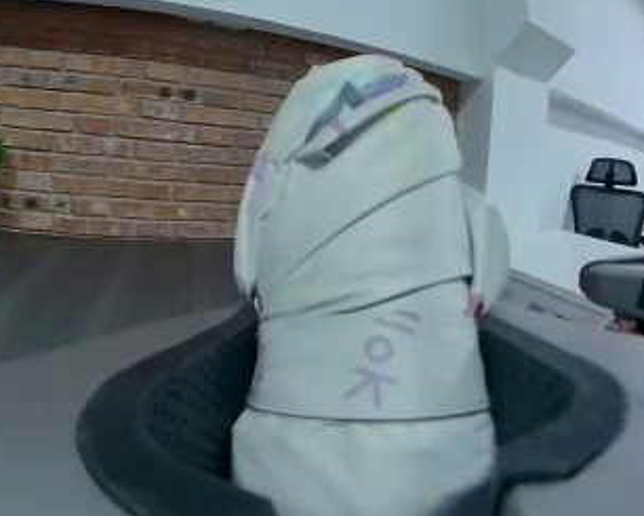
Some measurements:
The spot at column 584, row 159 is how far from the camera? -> Approx. 176 cm.
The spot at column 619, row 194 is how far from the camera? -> Approx. 158 cm.
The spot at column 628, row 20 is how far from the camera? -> Approx. 143 cm.
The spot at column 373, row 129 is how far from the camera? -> Approx. 9 cm.
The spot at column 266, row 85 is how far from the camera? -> Approx. 91 cm.
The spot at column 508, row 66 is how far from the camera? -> Approx. 100 cm.
